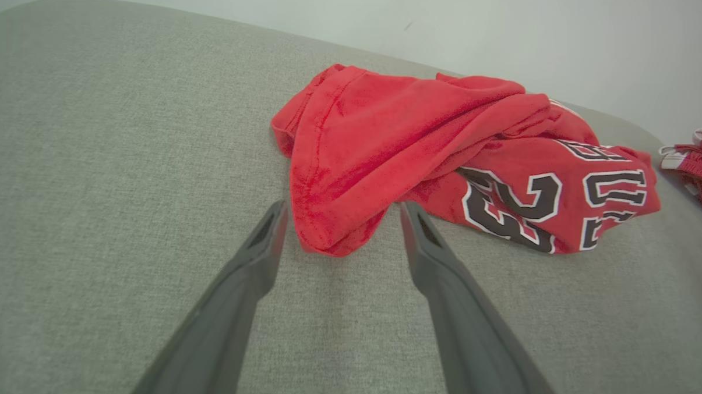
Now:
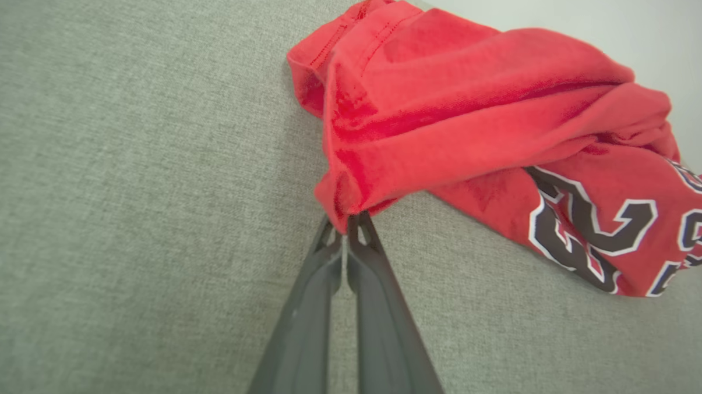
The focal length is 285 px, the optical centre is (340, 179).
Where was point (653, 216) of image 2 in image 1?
[558, 184]
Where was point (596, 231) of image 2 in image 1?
[520, 205]
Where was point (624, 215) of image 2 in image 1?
[533, 188]
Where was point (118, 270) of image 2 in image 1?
[180, 274]
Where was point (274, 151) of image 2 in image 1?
[268, 187]
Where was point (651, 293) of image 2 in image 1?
[583, 246]
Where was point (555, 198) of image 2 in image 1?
[489, 187]
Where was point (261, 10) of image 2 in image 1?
[248, 94]
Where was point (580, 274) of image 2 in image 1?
[518, 241]
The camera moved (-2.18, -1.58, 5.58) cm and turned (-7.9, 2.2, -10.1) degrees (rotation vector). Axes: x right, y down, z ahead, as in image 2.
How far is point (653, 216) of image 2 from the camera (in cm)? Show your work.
In image 1: (558, 184)
Lens distortion: too large to triangulate
Depth ≈ 13.7 cm
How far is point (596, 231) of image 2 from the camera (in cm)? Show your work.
In image 1: (520, 205)
Lens distortion: too large to triangulate
Depth ≈ 14.7 cm
